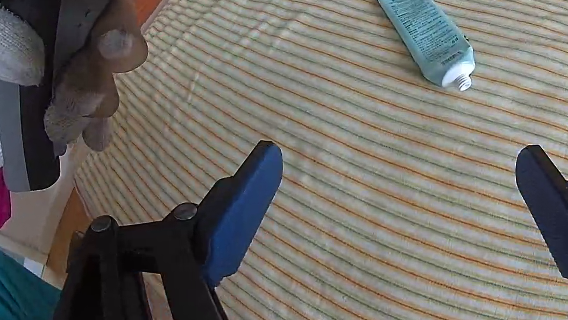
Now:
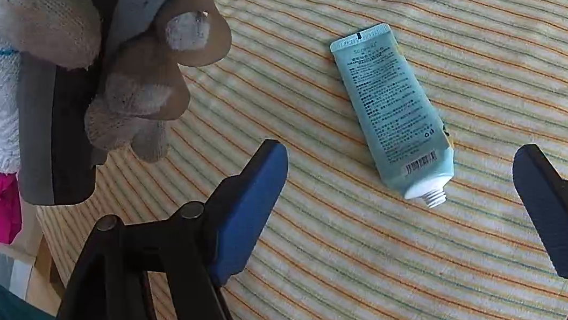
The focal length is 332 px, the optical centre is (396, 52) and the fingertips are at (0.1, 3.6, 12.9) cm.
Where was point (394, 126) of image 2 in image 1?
[429, 38]
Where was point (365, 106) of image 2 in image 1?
[406, 28]
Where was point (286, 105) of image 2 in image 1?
[342, 36]
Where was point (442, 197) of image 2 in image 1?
[468, 81]
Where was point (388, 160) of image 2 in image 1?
[427, 60]
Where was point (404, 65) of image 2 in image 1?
[431, 1]
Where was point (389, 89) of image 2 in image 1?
[422, 16]
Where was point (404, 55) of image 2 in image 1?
out of view
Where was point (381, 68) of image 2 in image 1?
[414, 4]
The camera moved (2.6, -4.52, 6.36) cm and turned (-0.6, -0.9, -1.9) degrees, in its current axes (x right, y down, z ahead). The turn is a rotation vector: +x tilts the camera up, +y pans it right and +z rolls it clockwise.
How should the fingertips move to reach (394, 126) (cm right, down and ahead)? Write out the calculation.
In image 1: (429, 38)
Lens distortion: small
Corrected for the turn = (429, 38) rotated by (0.6, 0.9, 1.9) degrees = (435, 36)
Parallax in y = 36 − 126 = -90 px
Pixels from centre = 36 − 52 = -16 px
Depth = (focal length × move down − pixels from centre × move ahead) / parallax = (332 × (-4.52) − (-16) × 6.36) / (-90) = (-1500.64 − (-101.76)) / (-90) = -1398.88 / (-90) = 15.5 cm
Right of the camera = (x − centre x) × depth / focal length = (394 − 396) × 15.5 / 332 = -0.1 cm
Down from the camera = (y − centre y) × depth / focal length = (126 − 52) × 15.5 / 332 = 3.5 cm
From the fingertips = (right, down, depth) − fingertips = (-0.1, 3.5, 15.5) − (0.1, 3.6, 12.9) = (-0.2, -0.1, 2.6) cm
If I closed now, would that point be between the fingertips? no
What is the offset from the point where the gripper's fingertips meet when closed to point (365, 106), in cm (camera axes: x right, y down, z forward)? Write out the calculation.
In image 1: (406, 28)
Lens distortion: small
Corrected for the turn = (406, 28) rotated by (0.6, 0.9, 1.9) degrees = (412, 25)
Parallax in y = 25 − 106 = -81 px
Pixels from centre = 25 − 52 = -27 px
Depth = (focal length × move down − pixels from centre × move ahead) / parallax = (332 × (-4.52) − (-27) × 6.36) / (-81) = (-1500.64 − (-171.72)) / (-81) = -1328.92 / (-81) = 16.4 cm
Right of the camera = (x − centre x) × depth / focal length = (365 − 396) × 16.4 / 332 = -1.5 cm
Down from the camera = (y − centre y) × depth / focal length = (106 − 52) × 16.4 / 332 = 2.7 cm
From the fingertips = (right, down, depth) − fingertips = (-1.5, 2.7, 16.4) − (0.1, 3.6, 12.9) = (-1.6, -0.9, 3.5) cm
If I closed now, would that point be between the fingertips? no
